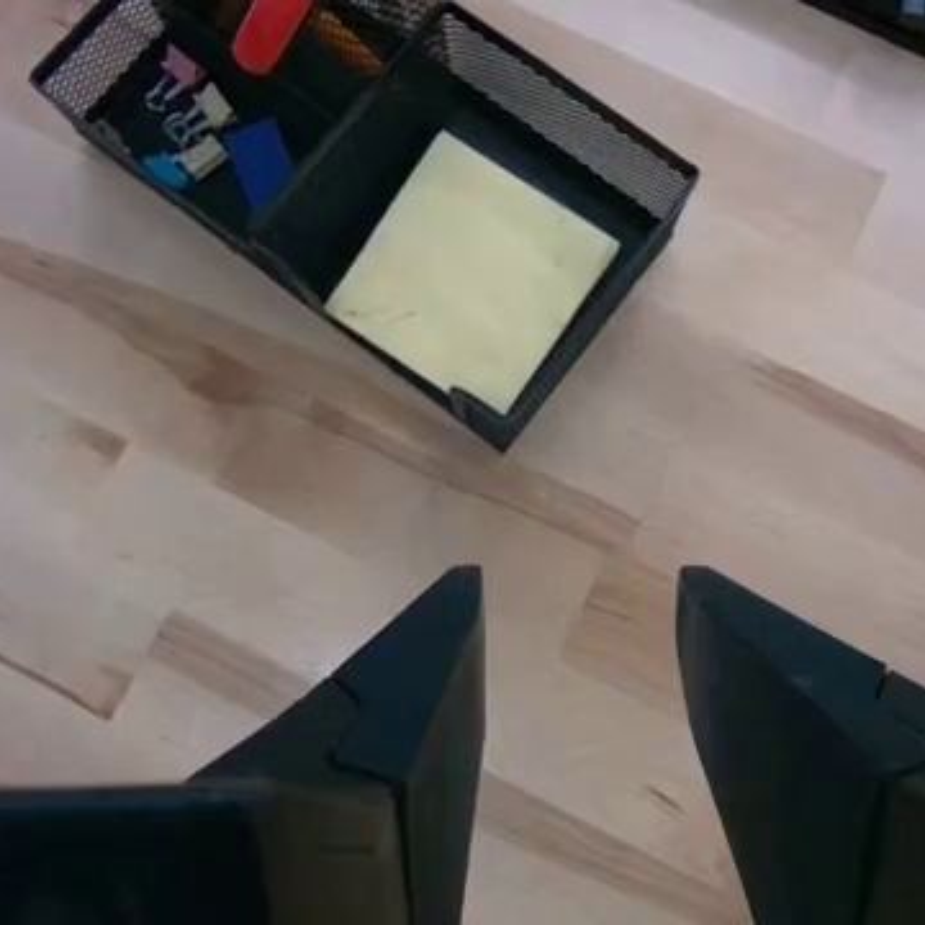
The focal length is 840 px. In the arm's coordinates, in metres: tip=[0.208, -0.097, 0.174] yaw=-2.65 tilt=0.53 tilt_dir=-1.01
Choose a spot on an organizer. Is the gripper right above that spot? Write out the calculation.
Organizer: at (396, 73)
Where the gripper would land: (572, 601)
Gap right in the picture ≈ -0.057 m
Gap up in the picture ≈ 0.171 m
Picture right, in the arm's axes = (cos(yaw), sin(yaw)) = (cos(-2.65), sin(-2.65)) = (-0.882, -0.472)
Picture up, in the arm's axes = (-sin(yaw), cos(yaw)) = (0.472, -0.882)
Move = gap right · picture right + gap up · picture up = -0.057 · (-0.882, -0.472) + 0.171 · (0.472, -0.882) = (0.131, -0.124) m
Target = tip + move = (0.208, -0.097) + (0.131, -0.124) = (0.339, -0.221) m
Distance to move = √(0.131² + (-0.124)²) = 0.180 m
Lined up (within 0.02 m)? 0.180 ≥ 0.02, so no
